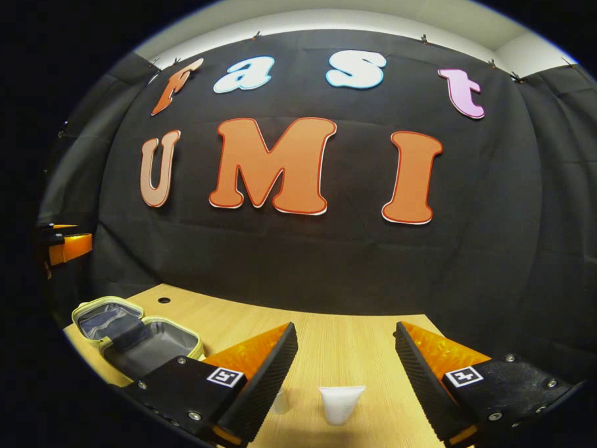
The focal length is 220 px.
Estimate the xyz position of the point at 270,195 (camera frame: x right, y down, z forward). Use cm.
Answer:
(-7.6, -8.5, 55.7)

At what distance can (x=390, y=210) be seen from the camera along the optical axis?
515 mm

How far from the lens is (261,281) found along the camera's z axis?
62.7 centimetres

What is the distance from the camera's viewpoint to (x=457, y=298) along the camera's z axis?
514 millimetres

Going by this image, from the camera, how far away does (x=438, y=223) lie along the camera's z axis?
0.500 meters

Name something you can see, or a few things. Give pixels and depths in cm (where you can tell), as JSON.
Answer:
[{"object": "white pump bottle", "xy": [281, 400]}, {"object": "white tube", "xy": [340, 402]}, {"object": "small suitcase", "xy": [137, 342]}, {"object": "wooden table", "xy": [328, 332], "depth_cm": 52.3}]

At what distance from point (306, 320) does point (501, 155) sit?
89.7 cm

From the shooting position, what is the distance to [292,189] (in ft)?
1.781

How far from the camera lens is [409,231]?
20.43 inches

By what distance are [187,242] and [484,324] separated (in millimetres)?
1133

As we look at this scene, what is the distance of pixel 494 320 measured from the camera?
45.3cm

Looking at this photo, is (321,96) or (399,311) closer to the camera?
(321,96)

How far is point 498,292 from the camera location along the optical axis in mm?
452

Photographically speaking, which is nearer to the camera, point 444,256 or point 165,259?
point 444,256

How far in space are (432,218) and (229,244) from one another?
597 mm

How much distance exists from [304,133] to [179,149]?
425 millimetres

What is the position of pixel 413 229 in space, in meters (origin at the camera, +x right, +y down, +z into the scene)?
(0.314, 0.016, 0.516)
